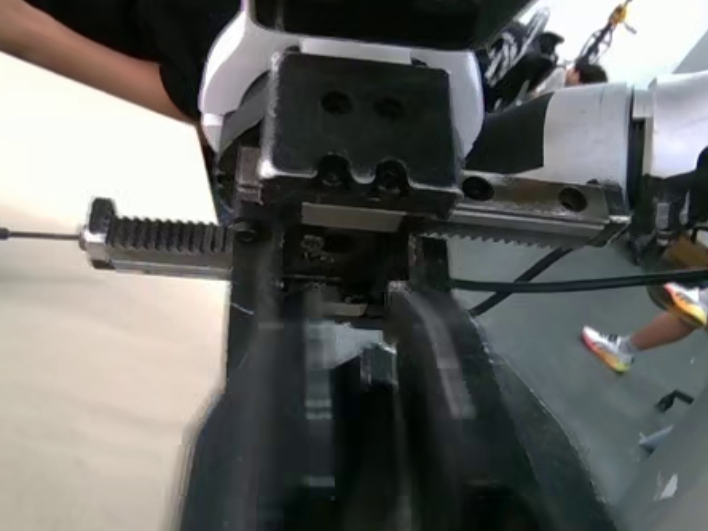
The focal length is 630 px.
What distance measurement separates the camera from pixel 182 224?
0.141m

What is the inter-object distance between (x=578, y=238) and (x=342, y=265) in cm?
5.1

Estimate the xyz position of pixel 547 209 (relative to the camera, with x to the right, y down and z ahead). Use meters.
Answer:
(0.040, -0.012, 0.133)

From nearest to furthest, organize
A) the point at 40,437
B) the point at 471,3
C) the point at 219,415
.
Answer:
1. the point at 219,415
2. the point at 471,3
3. the point at 40,437

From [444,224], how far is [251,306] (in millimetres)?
42

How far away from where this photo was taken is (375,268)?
0.435 ft

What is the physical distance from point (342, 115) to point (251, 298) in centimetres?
3.8

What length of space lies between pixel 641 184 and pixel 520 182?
0.527 feet

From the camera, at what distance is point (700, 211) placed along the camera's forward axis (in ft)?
0.899

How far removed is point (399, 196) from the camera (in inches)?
4.29

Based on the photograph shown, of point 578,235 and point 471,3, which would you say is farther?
point 578,235

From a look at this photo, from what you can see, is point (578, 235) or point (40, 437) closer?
point (578, 235)

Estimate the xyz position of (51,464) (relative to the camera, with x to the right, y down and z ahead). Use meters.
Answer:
(-0.122, 0.080, 0.239)

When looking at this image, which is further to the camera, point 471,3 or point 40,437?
point 40,437

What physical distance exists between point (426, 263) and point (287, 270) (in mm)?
29

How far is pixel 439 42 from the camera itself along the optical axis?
105 millimetres

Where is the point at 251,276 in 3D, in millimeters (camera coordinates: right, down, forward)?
(-21, 2, 121)

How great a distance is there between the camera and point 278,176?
0.340 ft

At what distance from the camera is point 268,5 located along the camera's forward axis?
0.313 feet

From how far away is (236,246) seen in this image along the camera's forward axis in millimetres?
128

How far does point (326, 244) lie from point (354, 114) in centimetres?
2.9

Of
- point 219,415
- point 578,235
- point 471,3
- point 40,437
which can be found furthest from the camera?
point 40,437

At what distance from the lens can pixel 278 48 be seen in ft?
0.406
